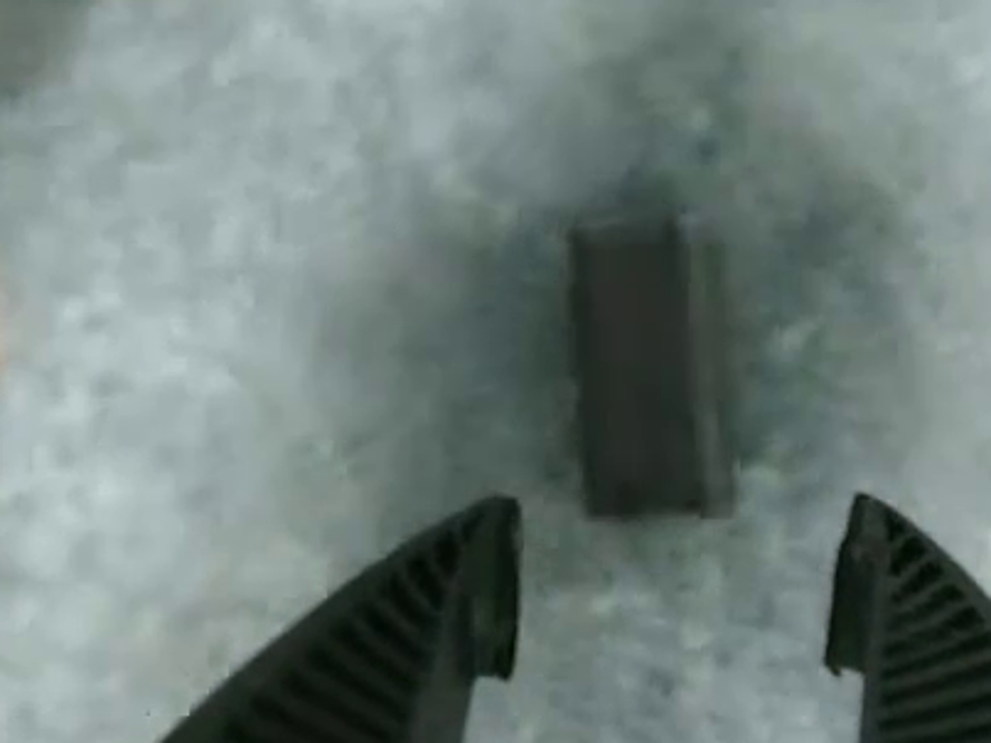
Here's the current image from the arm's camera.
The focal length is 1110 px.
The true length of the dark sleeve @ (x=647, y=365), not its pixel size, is 3.5 centimeters.
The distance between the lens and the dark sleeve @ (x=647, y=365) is 12.7 centimeters.
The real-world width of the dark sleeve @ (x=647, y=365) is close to 1.9 centimeters.
